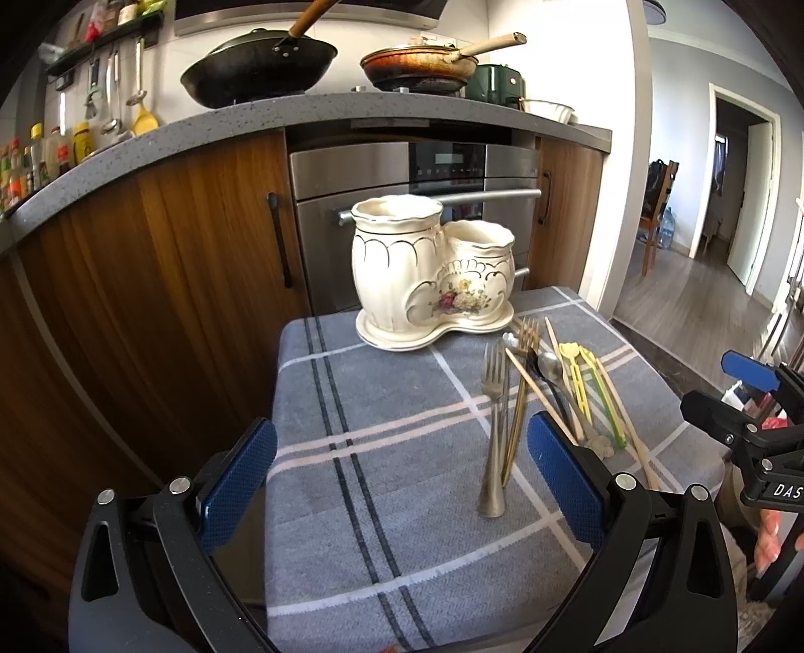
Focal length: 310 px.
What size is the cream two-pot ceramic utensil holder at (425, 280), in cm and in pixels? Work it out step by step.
Physical size ≈ 14.2 cm
Edges: (432, 199), (433, 340)
Apparent size = sqrt((433 - 432)^2 + (340 - 199)^2) = 141 px
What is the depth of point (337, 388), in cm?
29.5
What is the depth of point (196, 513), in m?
0.055
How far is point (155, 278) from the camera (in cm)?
33.0
